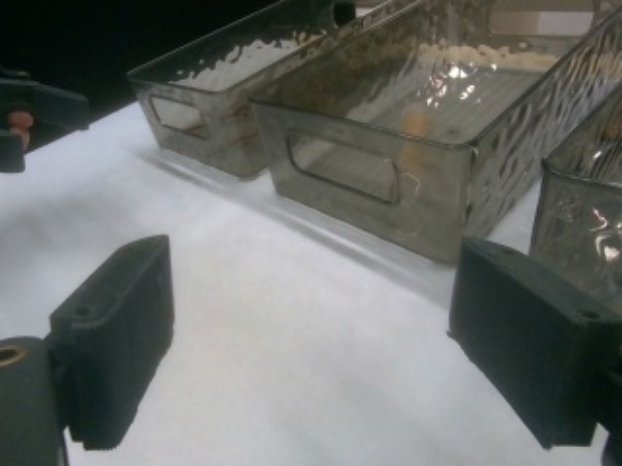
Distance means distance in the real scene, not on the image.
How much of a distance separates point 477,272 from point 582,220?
104 millimetres

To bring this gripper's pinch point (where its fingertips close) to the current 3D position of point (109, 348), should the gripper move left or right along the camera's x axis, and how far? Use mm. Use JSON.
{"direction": "left", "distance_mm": 30}

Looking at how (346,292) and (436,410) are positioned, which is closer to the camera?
(436,410)

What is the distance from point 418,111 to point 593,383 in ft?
0.989

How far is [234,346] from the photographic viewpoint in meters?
0.221

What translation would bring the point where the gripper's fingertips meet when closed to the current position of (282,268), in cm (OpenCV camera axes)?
(-1.6, 1.6, 14.7)

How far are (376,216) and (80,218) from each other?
0.251 metres

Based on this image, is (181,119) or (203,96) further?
(181,119)

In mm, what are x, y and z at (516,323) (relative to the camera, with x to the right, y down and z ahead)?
(36, 16, 78)

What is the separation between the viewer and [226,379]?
20.6 centimetres

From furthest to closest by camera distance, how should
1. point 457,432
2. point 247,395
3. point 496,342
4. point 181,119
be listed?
point 181,119 > point 247,395 > point 457,432 > point 496,342

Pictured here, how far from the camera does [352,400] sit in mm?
189

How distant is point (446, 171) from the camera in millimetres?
200

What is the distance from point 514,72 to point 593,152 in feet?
0.746

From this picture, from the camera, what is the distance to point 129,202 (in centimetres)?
35.0

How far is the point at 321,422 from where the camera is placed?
0.603 feet

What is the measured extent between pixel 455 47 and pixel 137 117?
0.362 metres

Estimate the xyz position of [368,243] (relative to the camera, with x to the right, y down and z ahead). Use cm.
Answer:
(3.5, 0.7, 26.4)

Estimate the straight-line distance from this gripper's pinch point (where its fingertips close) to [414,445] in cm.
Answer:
10.7

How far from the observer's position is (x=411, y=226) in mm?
235

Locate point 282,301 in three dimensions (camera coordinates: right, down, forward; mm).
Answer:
(-16, 39, 239)

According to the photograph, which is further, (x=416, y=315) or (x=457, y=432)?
(x=416, y=315)

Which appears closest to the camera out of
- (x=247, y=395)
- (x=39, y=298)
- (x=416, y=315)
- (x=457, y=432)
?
(x=457, y=432)

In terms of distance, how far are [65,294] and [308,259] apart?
6.61 inches

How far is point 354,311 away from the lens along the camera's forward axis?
0.226 m

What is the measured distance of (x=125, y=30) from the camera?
2.008 ft

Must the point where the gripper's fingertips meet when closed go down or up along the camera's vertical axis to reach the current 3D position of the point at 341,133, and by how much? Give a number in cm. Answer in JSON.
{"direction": "up", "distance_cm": 6.1}
